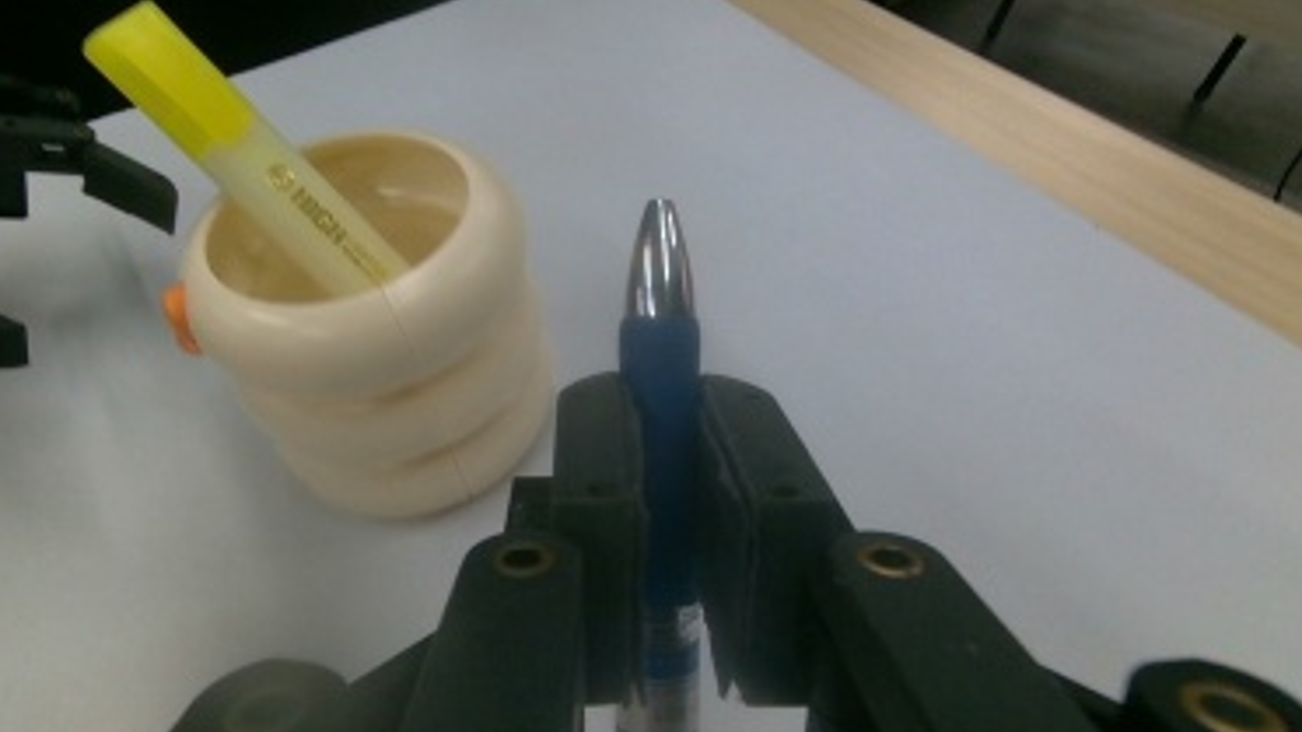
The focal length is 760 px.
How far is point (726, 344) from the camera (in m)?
0.305
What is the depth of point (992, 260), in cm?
31.9
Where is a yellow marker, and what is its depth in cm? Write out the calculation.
Position in the image: (141, 50)
Edge pixels: (218, 182), (270, 130)
Size in the image = sqrt((270 - 218)^2 + (182 - 130)^2) = 74 px
Real size: about 2.2 cm
Distance from the camera = focal length * real size / size in the image = 760 * 2.2 / 74 = 22.6 cm
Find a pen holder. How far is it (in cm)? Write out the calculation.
Position in the image: (393, 376)
Edge pixels: (259, 425), (515, 207)
Size in the image = sqrt((515 - 259)^2 + (425 - 207)^2) = 336 px
Real size: about 10.1 cm
Distance from the camera = focal length * real size / size in the image = 760 * 10.1 / 336 = 22.8 cm
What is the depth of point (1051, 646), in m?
0.221
